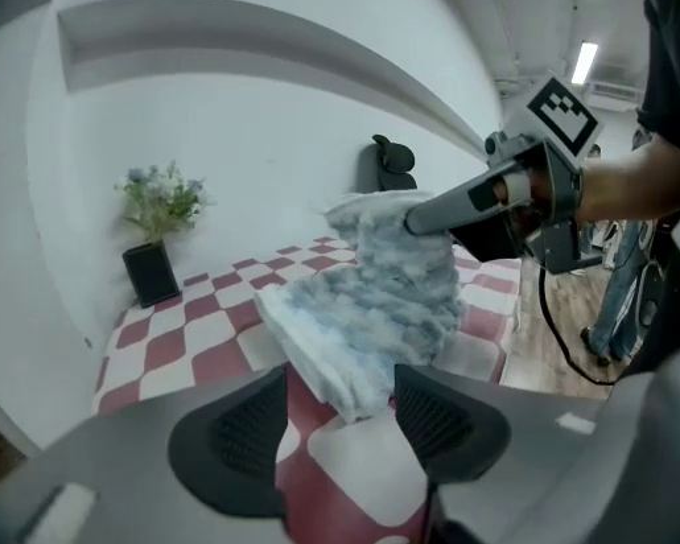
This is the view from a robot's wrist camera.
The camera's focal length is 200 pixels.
Of point x=479, y=309 and point x=427, y=446, which one is farther from the camera?
Answer: Point x=479, y=309.
Which is at less depth: point x=454, y=181 or point x=313, y=211?
Answer: Point x=313, y=211.
Point x=395, y=439 — depth? Round it. Say it as you would aloud.
Answer: Twelve centimetres.
Tell me the distance between point x=395, y=439 and point x=454, y=181. Round it. Say it as you would aloud.
Answer: Two hundred nine centimetres.
Find the distance between point x=189, y=272 and the camera. Round it. Say it as you would aloud.
Answer: Forty-nine centimetres.
Estimate how far from the lens point x=334, y=238 is. Round it. Say it as you would aloud.
Answer: Seventy centimetres.
Now find how far point x=313, y=211 is from point x=427, y=446. Round it. Say it as you would aloud.
Answer: Seventy-five centimetres.
Q: distance between point x=479, y=309 and point x=189, y=272? Round it. Say it as you would aloud.
Answer: Sixty-eight centimetres.
